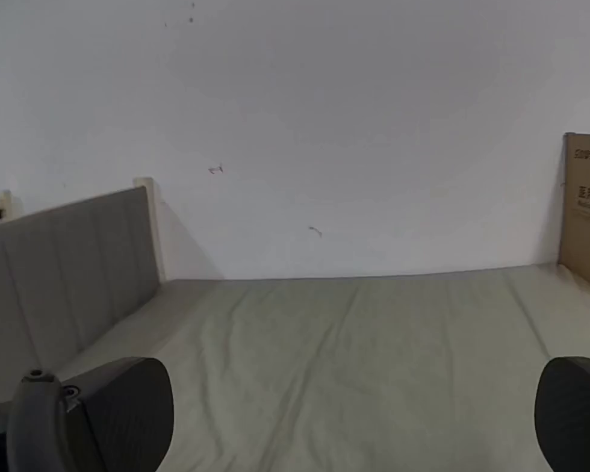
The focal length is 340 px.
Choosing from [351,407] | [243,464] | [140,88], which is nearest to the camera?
[243,464]

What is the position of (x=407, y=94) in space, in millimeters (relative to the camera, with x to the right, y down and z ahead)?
(350, -454, 988)

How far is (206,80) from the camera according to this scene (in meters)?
1.079

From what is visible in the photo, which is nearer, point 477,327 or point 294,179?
point 477,327

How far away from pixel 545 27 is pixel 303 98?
92.1 cm

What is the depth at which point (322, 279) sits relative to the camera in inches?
45.77

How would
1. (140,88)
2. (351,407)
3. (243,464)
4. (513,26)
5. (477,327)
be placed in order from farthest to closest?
(140,88) > (513,26) > (477,327) > (351,407) > (243,464)

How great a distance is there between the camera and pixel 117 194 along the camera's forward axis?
0.989 metres

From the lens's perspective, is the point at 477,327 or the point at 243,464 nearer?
the point at 243,464

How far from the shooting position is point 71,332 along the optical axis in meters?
0.737

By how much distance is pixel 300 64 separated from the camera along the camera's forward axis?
1.016 metres

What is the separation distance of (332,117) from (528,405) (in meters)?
0.947

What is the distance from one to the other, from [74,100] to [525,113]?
1.737m

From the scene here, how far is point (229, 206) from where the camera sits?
1.176 m

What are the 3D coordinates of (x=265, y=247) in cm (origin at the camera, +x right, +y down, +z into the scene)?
(-10.2, 3.9, 119.4)

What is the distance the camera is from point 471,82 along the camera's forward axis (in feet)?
3.081

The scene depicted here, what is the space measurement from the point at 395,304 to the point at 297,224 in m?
0.424

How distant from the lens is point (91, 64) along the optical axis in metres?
1.131

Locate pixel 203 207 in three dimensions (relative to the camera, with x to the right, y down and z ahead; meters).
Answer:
(-0.324, -0.096, 1.192)

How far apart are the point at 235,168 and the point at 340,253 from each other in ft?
1.504

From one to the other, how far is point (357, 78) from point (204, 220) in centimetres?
71.2

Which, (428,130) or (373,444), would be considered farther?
(428,130)

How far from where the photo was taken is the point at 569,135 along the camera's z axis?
915 millimetres
